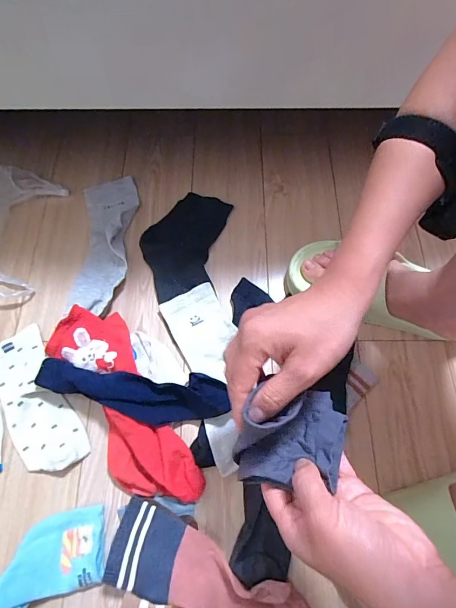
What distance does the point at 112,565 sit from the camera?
0.38m

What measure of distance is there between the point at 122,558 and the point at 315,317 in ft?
1.13

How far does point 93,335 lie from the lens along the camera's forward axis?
1.567 ft

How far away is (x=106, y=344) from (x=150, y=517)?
0.22 metres

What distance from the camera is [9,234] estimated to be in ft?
1.84

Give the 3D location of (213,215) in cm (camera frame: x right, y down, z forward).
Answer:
(-2.4, -14.6, 58.1)

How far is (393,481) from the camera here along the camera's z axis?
0.43m

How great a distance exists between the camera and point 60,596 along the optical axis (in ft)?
1.27

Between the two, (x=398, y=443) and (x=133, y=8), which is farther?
(x=398, y=443)

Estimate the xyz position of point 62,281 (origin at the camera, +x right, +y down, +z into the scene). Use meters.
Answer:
(-0.254, -0.035, 0.542)

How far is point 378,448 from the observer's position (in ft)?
1.47

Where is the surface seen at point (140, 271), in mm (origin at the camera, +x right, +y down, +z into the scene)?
(-135, -50, 541)

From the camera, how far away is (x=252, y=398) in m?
0.28

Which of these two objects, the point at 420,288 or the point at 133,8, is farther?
the point at 420,288

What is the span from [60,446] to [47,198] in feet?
1.30

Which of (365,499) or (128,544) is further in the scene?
(128,544)

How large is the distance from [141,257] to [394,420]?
428 mm

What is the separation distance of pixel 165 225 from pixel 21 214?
23.9 centimetres

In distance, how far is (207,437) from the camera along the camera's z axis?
0.45 meters

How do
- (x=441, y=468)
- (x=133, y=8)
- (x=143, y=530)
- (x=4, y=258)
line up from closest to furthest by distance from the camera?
1. (x=133, y=8)
2. (x=143, y=530)
3. (x=441, y=468)
4. (x=4, y=258)

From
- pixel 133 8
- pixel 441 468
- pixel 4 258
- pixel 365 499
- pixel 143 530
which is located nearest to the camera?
pixel 365 499

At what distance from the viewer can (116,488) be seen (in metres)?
0.43

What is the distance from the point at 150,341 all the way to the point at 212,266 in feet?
0.51
